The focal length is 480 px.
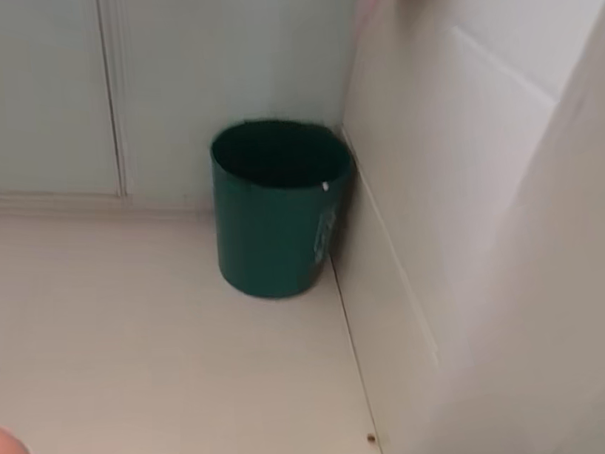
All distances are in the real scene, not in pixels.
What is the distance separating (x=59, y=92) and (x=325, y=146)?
0.53 metres

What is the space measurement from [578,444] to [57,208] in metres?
1.03

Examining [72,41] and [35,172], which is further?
[35,172]

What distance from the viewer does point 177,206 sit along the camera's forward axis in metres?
1.05

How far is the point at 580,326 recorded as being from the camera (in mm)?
641

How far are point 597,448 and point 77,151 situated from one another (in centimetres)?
100.8

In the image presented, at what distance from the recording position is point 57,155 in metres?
0.97

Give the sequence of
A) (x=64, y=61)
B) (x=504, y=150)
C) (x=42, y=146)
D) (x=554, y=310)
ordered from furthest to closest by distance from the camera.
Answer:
1. (x=42, y=146)
2. (x=64, y=61)
3. (x=504, y=150)
4. (x=554, y=310)

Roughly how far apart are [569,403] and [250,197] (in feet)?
1.76

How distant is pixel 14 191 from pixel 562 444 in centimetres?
107.2

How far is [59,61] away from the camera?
2.793ft

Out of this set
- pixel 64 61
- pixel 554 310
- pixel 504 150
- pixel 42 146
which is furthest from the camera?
pixel 42 146

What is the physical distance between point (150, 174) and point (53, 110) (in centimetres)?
22.6

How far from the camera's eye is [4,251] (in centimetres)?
100.3

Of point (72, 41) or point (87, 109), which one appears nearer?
point (72, 41)

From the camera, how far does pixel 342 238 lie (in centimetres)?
97.4

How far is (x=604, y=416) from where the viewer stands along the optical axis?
63.5cm

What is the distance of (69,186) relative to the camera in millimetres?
1002

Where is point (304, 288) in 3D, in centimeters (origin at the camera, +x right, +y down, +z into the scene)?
(0.3, 12.0, 94.9)

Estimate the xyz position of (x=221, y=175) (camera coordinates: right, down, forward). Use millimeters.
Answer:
(-132, -84, 763)

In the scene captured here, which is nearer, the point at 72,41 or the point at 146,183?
the point at 72,41

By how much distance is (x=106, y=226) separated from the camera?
1.04 metres

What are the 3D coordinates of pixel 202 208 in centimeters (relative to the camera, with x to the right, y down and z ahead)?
(-22.5, -4.3, 105.5)
